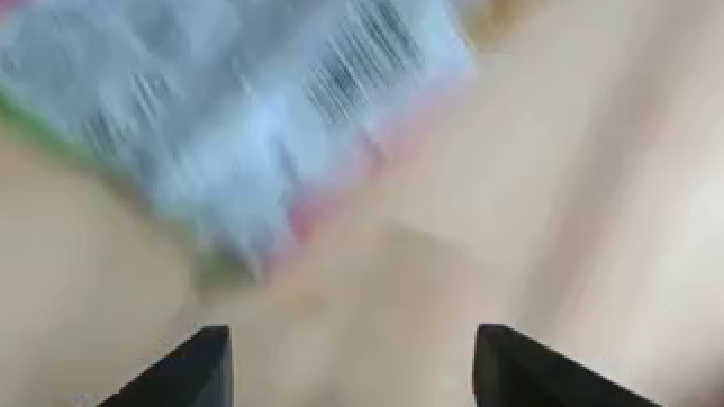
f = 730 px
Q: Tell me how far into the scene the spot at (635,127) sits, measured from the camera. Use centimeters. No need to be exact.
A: 27 centimeters
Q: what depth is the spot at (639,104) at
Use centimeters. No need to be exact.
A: 27 centimeters
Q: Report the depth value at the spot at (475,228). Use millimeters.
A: 254 millimeters
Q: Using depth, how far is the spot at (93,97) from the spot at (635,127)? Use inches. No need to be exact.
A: 8 inches
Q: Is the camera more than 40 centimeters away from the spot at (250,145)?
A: no
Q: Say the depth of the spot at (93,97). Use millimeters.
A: 175 millimeters
